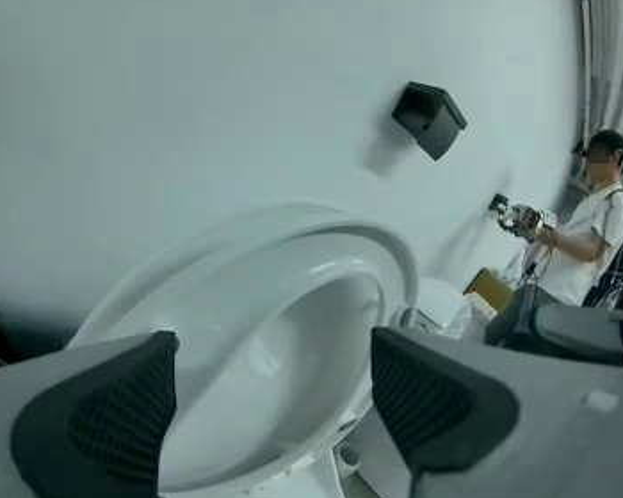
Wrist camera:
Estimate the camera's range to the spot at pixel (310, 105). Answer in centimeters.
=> 47.2cm
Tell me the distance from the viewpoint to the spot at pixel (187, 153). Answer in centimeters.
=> 40.3cm
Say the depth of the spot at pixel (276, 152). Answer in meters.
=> 0.494m
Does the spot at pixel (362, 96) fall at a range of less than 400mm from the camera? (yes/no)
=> No
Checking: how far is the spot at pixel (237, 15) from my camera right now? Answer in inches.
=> 12.0in
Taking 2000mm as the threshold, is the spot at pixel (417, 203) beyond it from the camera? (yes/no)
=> No
